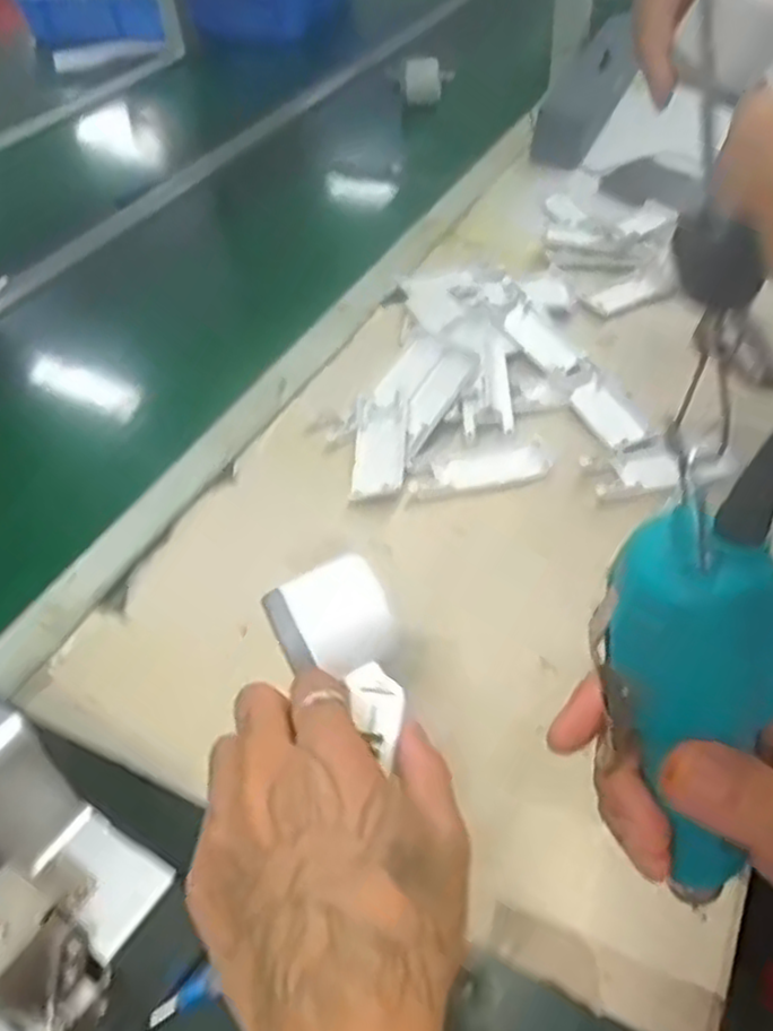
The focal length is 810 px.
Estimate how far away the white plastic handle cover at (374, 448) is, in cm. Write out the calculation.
Endpoints: (396, 393), (388, 496)
True span ≈ 7.7 cm
Span in pixels = √((396 − 388)² + (496 − 393)²) = 103 px
Depth = focal length × true span / span in pixels = 810 × 7.7 / 103 = 60.6 cm
